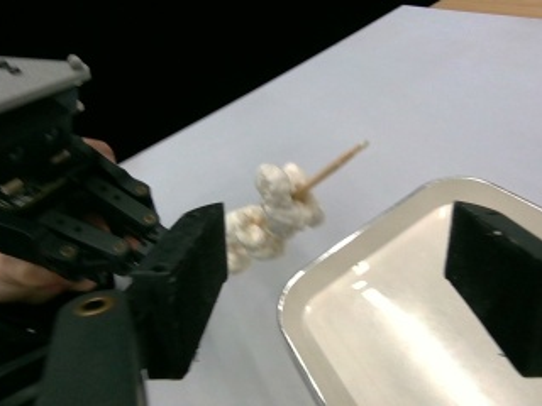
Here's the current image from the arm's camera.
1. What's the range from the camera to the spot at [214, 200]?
It's about 0.354 m away.
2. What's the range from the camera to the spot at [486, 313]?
It's about 0.079 m away.
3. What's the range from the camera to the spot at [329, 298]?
It's about 0.221 m away.
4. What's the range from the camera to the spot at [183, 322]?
It's about 0.078 m away.
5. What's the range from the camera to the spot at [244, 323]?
It's about 0.236 m away.
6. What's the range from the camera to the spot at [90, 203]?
It's about 0.214 m away.
